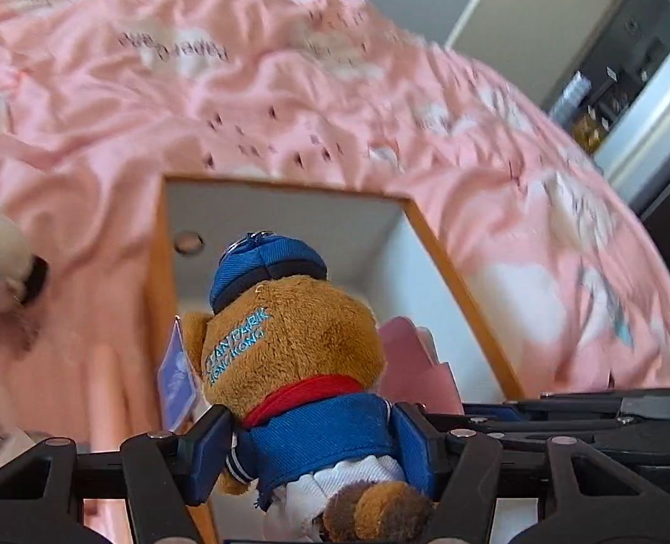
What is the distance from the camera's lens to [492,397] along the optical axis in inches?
12.29

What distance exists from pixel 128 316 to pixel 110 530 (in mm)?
177

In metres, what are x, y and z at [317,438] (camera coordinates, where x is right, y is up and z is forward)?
(-0.005, -0.046, 0.124)

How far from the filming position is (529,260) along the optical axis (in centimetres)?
43.8

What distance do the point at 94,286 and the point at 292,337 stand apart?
0.266 meters

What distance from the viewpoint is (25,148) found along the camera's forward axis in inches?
14.12

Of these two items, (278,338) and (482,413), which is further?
(482,413)

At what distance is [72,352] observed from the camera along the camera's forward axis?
11.72 inches

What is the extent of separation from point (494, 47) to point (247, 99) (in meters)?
2.027

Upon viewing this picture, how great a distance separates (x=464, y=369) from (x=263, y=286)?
0.232m

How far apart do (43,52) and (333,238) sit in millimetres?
480

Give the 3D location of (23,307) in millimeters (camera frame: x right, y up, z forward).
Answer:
(-217, -22, 271)

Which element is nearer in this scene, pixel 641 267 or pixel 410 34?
pixel 641 267

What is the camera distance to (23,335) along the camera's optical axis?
0.905ft

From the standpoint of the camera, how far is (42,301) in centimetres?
30.5

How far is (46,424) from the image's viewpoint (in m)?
0.256

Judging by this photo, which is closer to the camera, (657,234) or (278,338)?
(278,338)

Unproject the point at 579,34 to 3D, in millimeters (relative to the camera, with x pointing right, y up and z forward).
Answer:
(1376, 1356, 2104)

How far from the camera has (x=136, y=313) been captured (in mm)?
348

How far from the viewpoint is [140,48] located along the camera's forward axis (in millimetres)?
558

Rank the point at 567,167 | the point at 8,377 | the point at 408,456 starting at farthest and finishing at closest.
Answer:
the point at 567,167 → the point at 8,377 → the point at 408,456

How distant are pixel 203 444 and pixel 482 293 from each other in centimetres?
36.1

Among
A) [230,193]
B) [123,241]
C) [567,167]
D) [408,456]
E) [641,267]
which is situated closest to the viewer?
[408,456]
